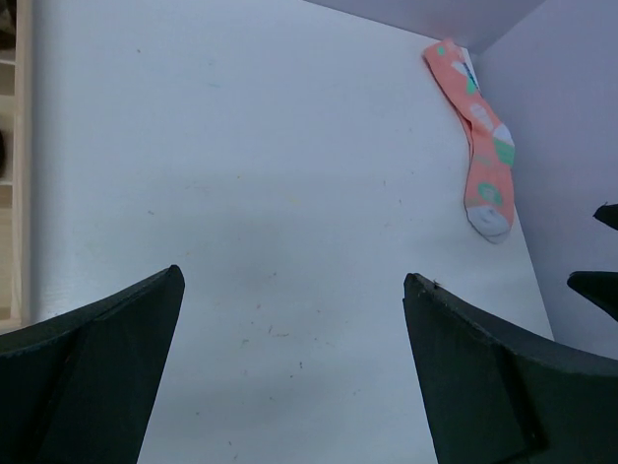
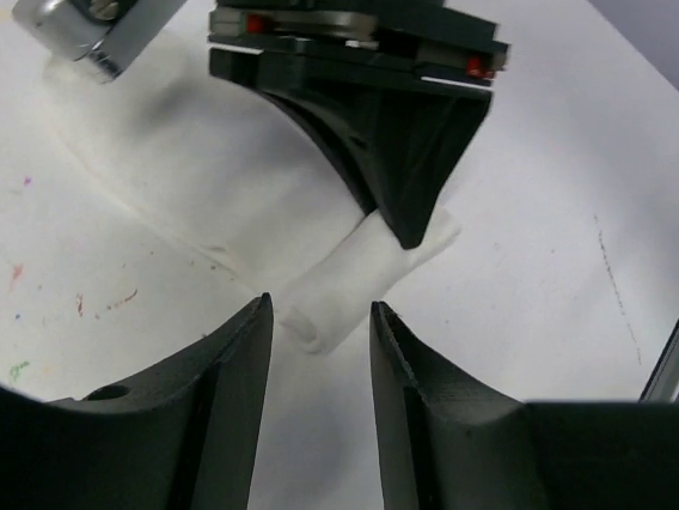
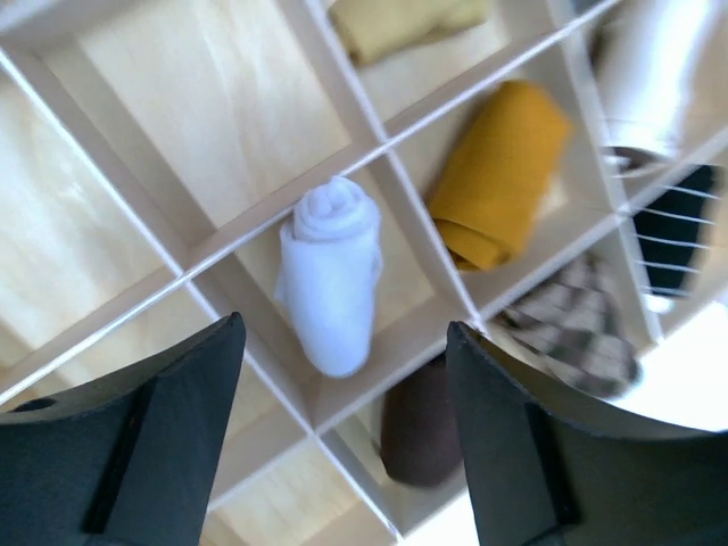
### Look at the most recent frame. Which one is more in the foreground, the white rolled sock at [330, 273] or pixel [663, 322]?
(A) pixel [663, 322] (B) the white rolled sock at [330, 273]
(B) the white rolled sock at [330, 273]

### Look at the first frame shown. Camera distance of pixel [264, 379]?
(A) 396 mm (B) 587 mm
(A) 396 mm

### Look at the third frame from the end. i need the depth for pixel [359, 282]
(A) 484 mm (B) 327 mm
(A) 484 mm

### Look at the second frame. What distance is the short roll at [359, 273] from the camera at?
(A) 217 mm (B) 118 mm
(A) 217 mm

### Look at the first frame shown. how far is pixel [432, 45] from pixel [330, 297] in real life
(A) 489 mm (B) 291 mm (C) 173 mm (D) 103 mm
(A) 489 mm

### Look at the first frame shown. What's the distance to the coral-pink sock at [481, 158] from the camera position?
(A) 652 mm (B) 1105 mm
(A) 652 mm

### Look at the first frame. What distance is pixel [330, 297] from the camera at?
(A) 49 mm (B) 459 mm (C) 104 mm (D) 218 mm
(B) 459 mm

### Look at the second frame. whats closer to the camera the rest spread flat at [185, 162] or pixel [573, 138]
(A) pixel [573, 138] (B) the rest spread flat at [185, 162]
(B) the rest spread flat at [185, 162]

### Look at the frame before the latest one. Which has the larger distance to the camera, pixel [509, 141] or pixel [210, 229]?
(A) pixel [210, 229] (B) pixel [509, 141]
(B) pixel [509, 141]

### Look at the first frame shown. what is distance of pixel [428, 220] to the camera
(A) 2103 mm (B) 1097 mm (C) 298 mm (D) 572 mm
(D) 572 mm

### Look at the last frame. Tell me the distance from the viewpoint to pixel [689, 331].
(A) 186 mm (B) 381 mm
(B) 381 mm

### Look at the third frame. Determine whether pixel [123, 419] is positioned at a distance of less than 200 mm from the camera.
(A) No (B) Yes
(B) Yes

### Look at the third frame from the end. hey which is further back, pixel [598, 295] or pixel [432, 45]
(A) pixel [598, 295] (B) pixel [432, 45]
(B) pixel [432, 45]

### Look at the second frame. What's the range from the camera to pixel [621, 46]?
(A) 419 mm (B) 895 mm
(A) 419 mm

